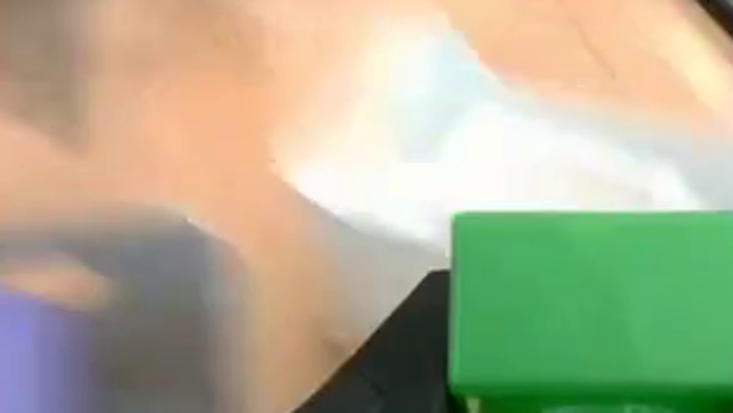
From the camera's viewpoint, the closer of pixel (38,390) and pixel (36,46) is pixel (38,390).
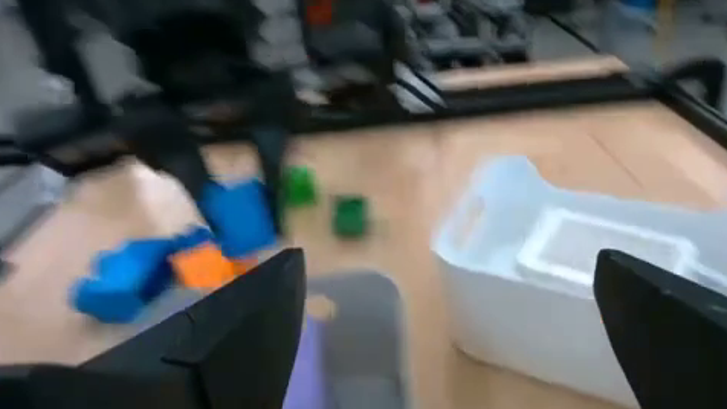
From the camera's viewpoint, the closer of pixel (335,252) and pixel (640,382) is pixel (640,382).
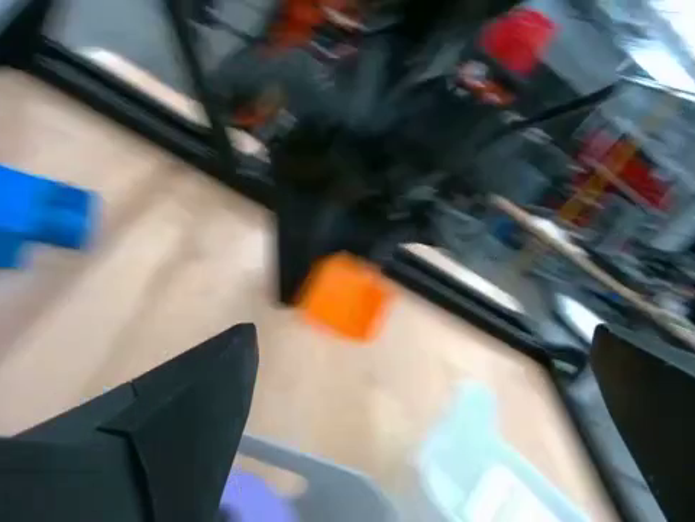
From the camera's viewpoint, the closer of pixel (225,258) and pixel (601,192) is pixel (225,258).
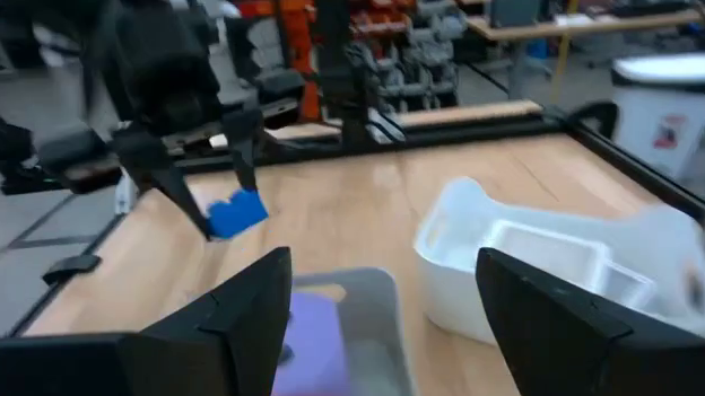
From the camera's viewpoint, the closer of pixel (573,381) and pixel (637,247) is pixel (573,381).
